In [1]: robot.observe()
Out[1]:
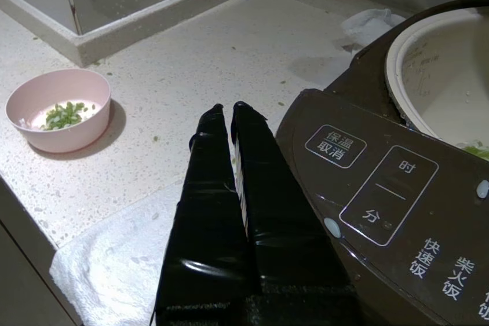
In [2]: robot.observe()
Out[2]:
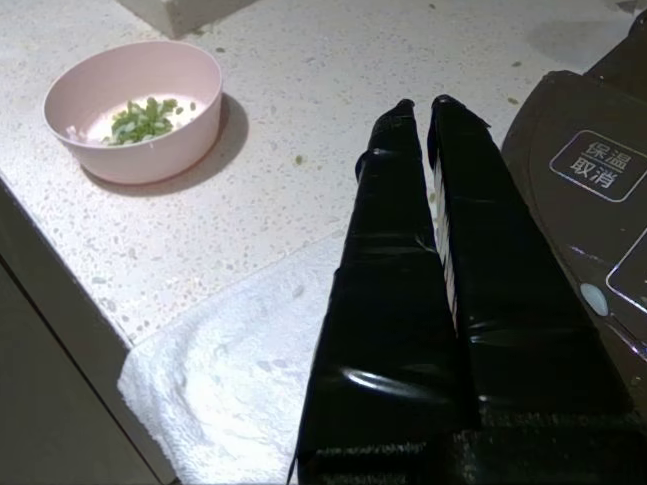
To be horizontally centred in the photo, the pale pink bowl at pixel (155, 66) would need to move right.
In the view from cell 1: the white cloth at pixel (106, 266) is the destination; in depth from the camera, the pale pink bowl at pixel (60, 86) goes closer
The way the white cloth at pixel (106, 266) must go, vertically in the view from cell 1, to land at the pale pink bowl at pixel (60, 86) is up.
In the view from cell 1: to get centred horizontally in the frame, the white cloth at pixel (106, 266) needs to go right.
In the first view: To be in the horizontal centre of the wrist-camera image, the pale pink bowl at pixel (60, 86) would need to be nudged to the right.
